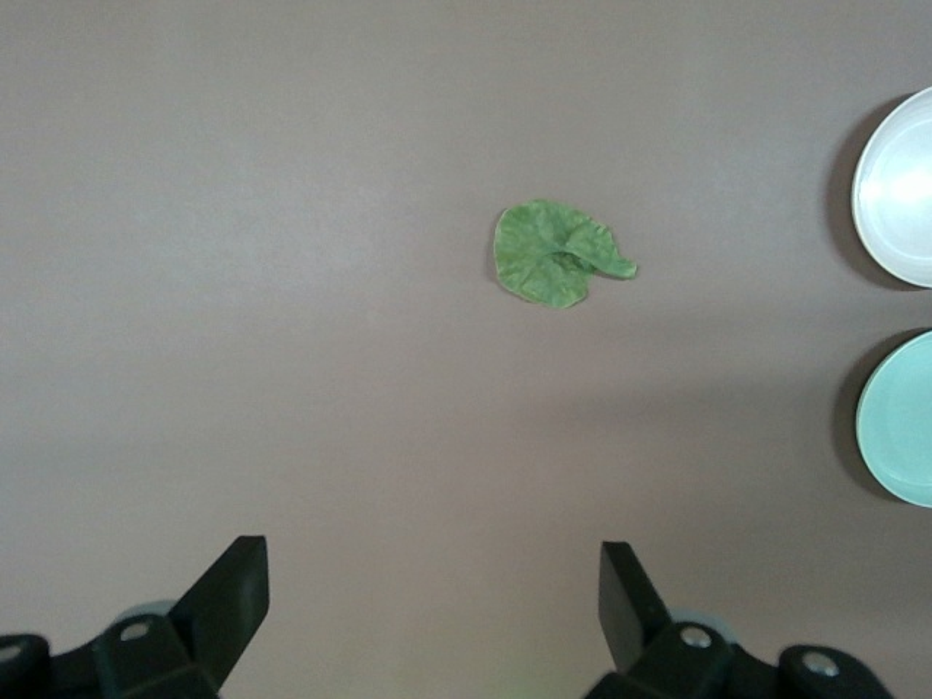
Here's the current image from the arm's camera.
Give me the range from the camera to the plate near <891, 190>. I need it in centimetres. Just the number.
56.6
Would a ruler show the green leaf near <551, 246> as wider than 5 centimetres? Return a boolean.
True
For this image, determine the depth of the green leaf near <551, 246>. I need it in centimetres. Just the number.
58.4
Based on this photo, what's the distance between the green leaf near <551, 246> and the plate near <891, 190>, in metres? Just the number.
0.348
